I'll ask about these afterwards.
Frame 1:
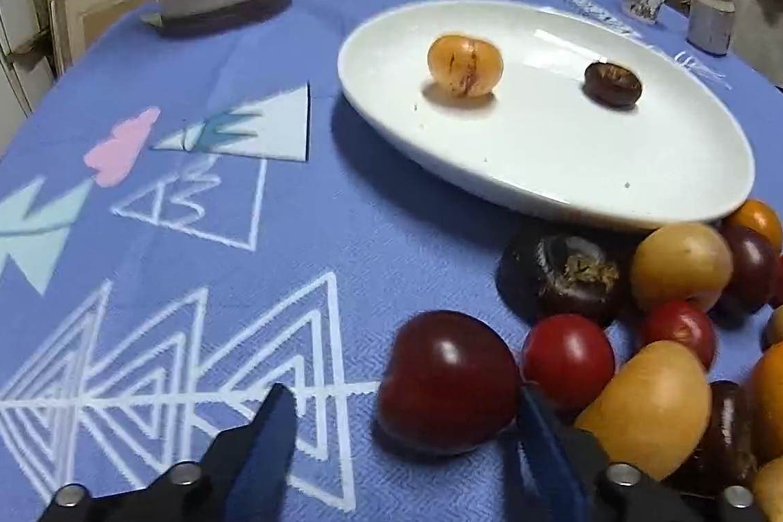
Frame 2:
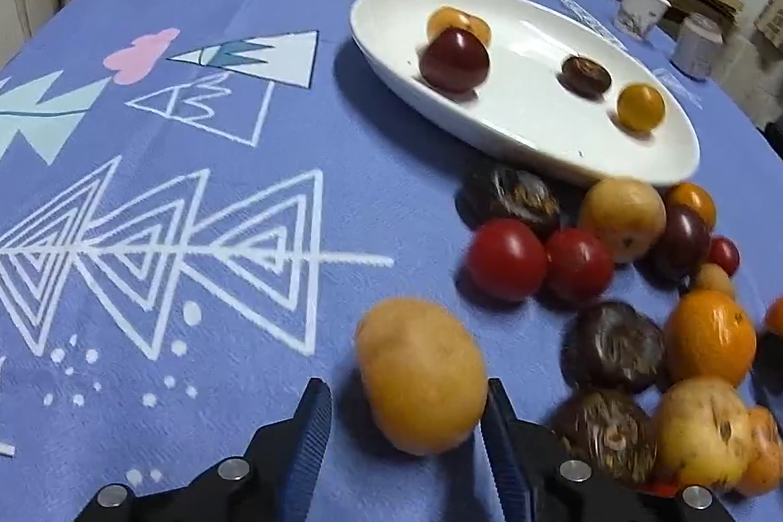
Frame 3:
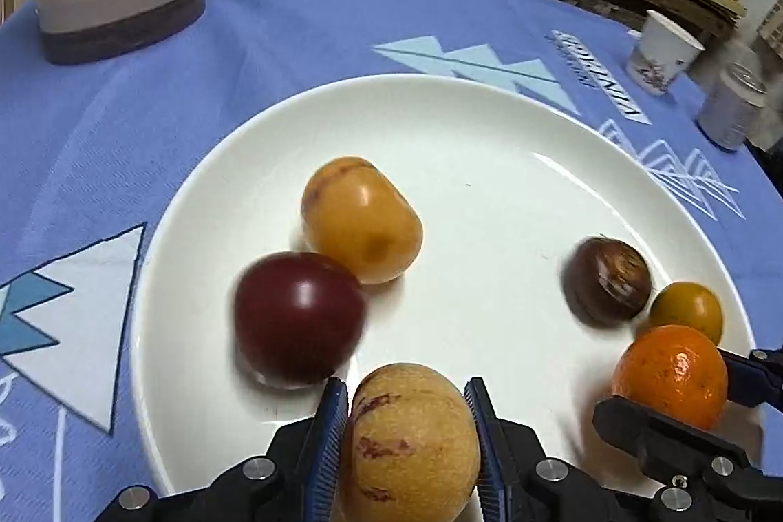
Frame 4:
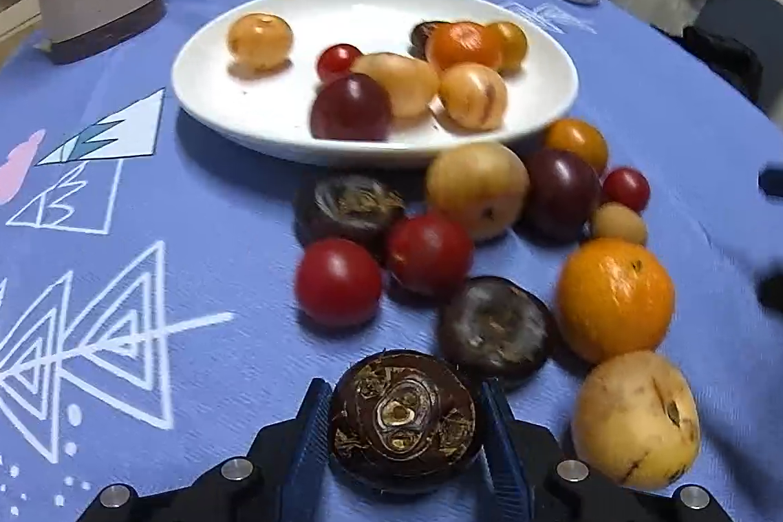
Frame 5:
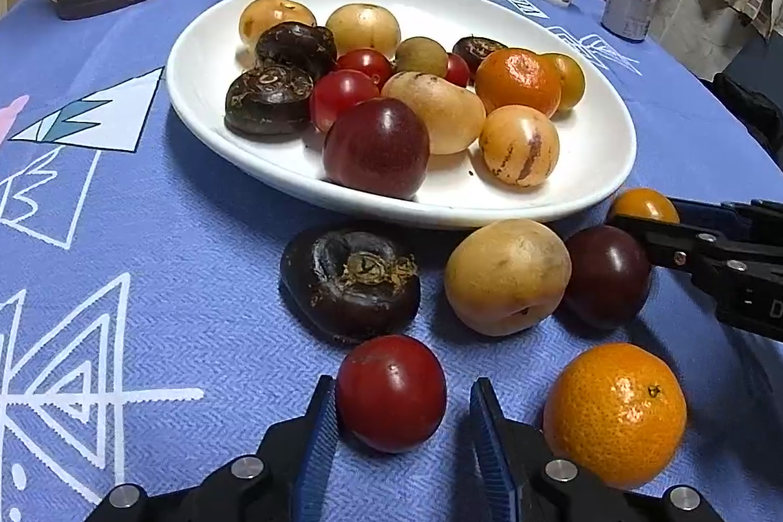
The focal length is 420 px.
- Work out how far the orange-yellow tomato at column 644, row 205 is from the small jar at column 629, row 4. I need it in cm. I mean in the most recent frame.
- That's roughly 42.9 cm.
